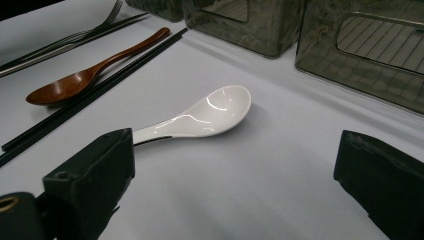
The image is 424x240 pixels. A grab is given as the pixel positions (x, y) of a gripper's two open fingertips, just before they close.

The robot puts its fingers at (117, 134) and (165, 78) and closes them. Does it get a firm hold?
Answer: No

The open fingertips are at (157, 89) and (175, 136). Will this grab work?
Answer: No

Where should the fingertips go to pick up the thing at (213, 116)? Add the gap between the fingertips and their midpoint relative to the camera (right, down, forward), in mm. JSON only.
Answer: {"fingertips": [[192, 155], [193, 99]], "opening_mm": 59, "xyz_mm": [-15, 4, 177]}

